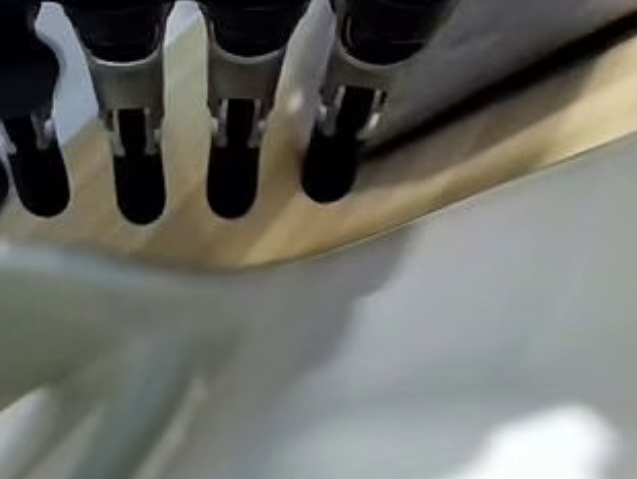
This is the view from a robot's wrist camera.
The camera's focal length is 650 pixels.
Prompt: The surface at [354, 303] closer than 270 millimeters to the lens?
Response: yes

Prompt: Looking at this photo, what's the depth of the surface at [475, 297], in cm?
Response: 13.0 centimeters

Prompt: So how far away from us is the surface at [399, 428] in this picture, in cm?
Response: 11.8 centimeters

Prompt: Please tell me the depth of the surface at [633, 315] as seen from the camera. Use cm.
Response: 11.3 centimeters

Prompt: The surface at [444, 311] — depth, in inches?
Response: 5.2 inches

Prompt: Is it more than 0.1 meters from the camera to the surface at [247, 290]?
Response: yes

